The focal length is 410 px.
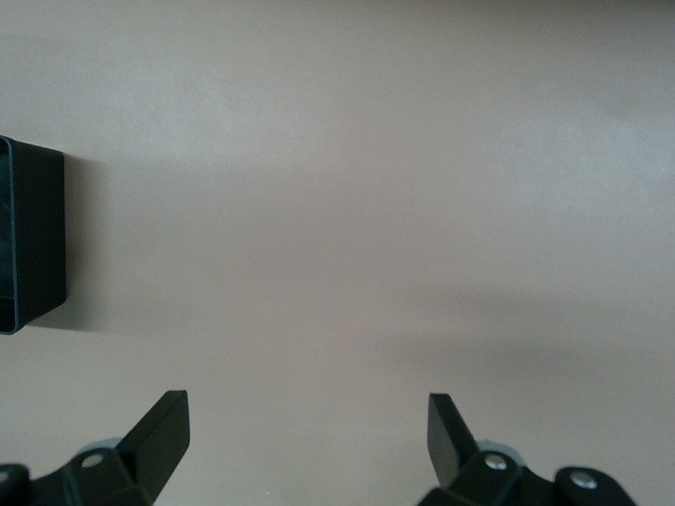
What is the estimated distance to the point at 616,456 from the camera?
0.610 meters

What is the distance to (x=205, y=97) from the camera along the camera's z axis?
0.545 meters

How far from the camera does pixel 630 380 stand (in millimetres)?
591

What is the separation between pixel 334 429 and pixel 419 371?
0.157m

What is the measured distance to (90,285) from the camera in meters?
0.591

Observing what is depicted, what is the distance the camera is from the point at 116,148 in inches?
21.99

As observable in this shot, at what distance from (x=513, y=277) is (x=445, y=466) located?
0.491 metres

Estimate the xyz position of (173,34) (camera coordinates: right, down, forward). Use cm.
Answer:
(-22.0, -29.1, 53.3)

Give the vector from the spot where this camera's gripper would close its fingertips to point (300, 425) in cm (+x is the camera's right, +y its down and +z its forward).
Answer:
(-5.0, 19.9, 45.3)

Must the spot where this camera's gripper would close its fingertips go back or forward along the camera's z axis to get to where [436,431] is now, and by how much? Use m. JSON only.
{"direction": "back", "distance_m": 0.024}

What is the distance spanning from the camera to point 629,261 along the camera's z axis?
56.4cm

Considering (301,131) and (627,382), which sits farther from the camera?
(627,382)

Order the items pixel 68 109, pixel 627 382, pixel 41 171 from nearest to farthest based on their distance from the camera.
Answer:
pixel 41 171 < pixel 68 109 < pixel 627 382

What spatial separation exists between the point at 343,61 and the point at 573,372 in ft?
1.792

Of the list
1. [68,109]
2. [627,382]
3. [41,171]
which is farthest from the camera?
[627,382]

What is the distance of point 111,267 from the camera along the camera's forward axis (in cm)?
58.6

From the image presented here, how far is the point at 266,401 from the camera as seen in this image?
24.10 inches

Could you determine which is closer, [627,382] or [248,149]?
[248,149]

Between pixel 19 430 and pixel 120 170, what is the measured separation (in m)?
0.443

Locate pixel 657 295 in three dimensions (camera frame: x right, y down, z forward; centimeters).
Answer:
(44.8, 5.8, 57.0)

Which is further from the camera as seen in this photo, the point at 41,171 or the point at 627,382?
the point at 627,382

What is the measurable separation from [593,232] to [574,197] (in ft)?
0.185

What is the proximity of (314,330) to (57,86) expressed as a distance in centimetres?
48.6

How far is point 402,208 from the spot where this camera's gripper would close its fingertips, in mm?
427

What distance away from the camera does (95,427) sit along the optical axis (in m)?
0.628

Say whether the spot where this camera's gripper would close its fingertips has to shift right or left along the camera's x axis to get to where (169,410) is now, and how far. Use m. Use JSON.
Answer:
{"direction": "left", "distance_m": 0.045}

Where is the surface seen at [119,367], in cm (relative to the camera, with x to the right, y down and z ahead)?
(-33.2, 17.0, 61.0)
